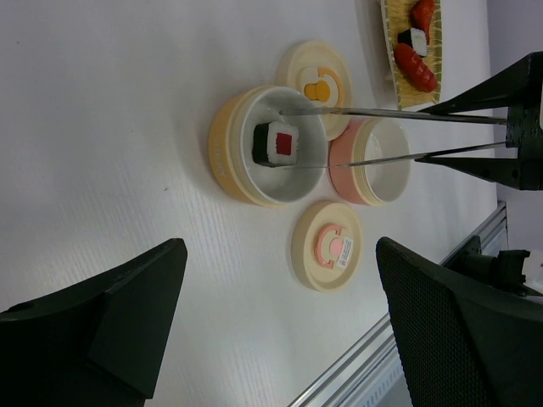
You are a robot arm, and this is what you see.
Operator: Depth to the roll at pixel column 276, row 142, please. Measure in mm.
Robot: Close to 321 mm.
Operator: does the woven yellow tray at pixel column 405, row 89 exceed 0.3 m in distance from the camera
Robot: yes
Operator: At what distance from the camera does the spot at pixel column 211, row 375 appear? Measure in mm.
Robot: Somewhere near 331 mm.
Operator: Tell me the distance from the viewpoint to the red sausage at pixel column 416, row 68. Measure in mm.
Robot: The red sausage at pixel column 416, row 68 sits about 479 mm away.
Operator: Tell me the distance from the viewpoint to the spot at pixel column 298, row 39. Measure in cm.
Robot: Its depth is about 38.0 cm.
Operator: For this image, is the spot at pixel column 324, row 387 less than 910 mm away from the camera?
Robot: yes
